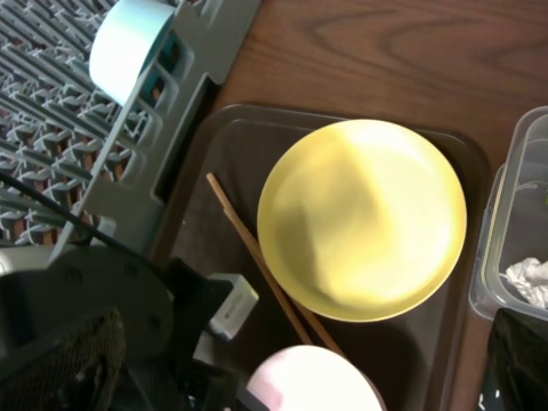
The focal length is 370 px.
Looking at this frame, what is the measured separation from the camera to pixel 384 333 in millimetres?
309

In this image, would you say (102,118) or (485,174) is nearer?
(485,174)

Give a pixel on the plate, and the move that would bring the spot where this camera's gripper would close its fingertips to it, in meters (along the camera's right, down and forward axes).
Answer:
(362, 217), offset (0.077, -0.023, 0.249)

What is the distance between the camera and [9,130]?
1.688 feet

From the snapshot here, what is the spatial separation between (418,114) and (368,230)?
0.127m

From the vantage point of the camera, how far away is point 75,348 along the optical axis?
0.084 metres

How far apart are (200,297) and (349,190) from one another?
17.6 cm

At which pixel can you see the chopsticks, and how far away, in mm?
[265,274], 357 mm

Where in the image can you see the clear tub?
(510, 230)

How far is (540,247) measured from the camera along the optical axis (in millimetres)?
283

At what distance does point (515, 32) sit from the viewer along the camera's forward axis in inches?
13.70

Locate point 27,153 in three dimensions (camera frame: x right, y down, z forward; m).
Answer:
(-0.302, -0.064, 0.477)

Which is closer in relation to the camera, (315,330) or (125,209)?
(315,330)

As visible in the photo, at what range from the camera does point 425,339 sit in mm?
297

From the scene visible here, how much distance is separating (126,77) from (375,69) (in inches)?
9.70

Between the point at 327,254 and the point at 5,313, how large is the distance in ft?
0.838

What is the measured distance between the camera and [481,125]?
13.14 inches

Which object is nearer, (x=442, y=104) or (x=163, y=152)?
(x=442, y=104)

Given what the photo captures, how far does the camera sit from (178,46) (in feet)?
1.224

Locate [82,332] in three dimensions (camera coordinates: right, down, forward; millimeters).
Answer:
(-43, 29, 87)
